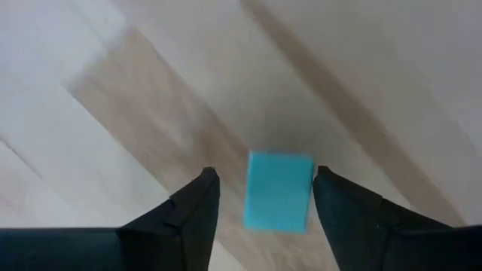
As far as I can tell, the teal block at (x=279, y=190) is 11 centimetres from the camera.
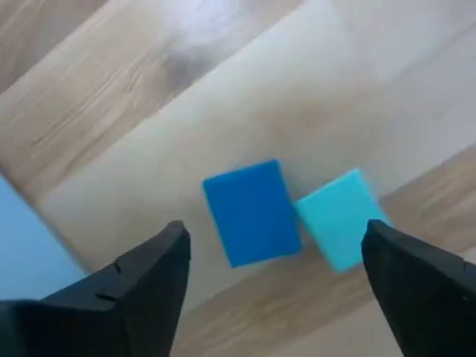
As far as I can tell, the smaller teal block at (x=340, y=218) is 13 centimetres from the camera.
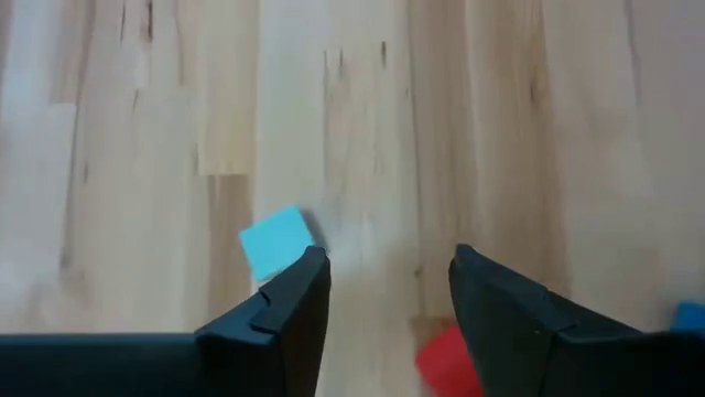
As far as I can tell, the teal block is 19 centimetres from the camera.
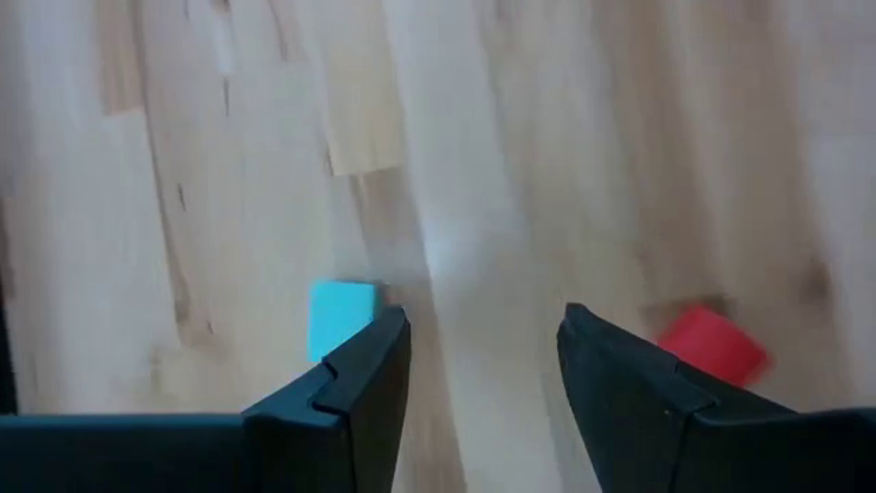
As far as I can tell, the light-blue block at (x=340, y=315) is 20 centimetres from the camera.
